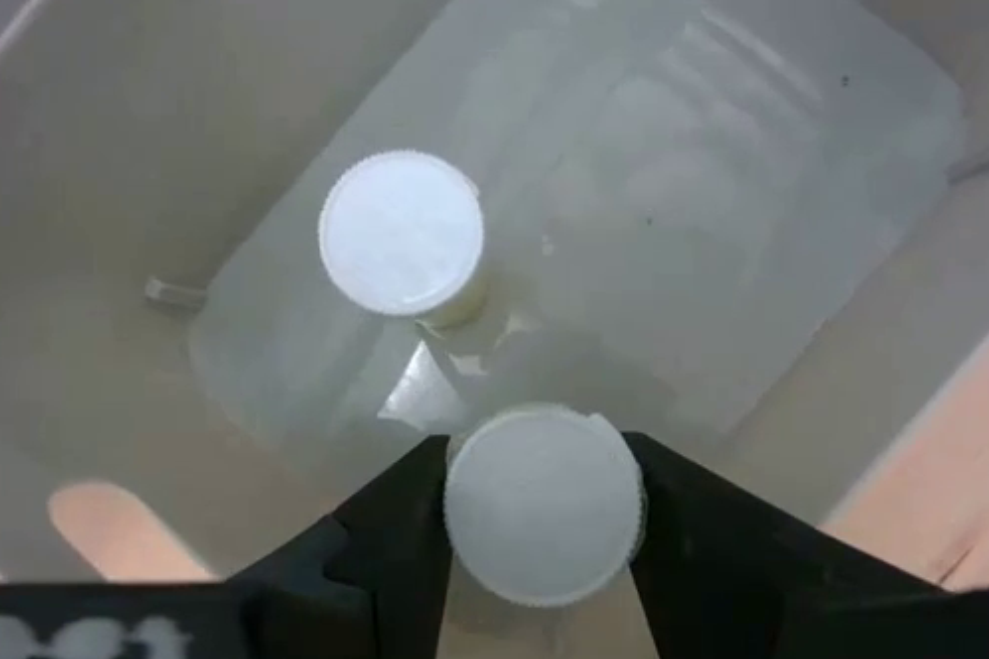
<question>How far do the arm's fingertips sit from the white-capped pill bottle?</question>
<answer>1.9 centimetres</answer>
